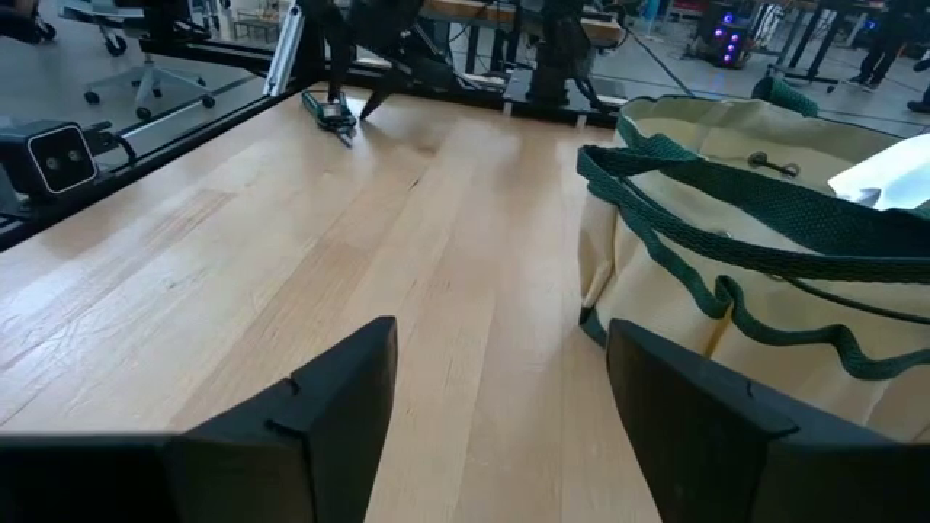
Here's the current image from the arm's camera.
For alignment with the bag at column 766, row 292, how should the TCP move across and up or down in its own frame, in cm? Right 11.0 cm; down 2.2 cm
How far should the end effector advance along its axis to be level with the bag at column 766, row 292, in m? 0.073 m
